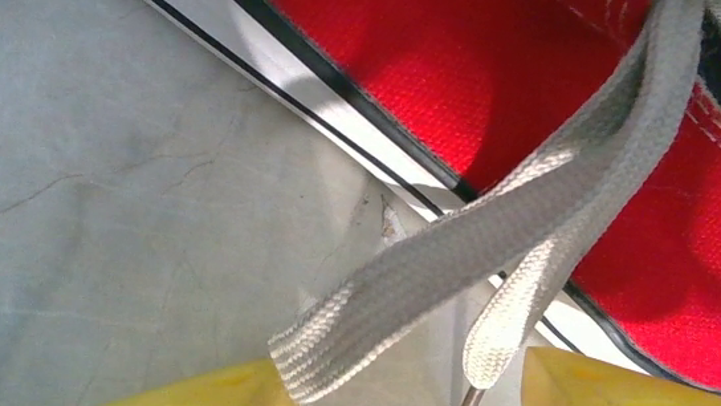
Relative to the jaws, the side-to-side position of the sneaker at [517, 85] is 1.6 cm right.
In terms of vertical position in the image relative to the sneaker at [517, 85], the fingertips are further down.
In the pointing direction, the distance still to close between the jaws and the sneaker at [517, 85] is 0.5 cm.
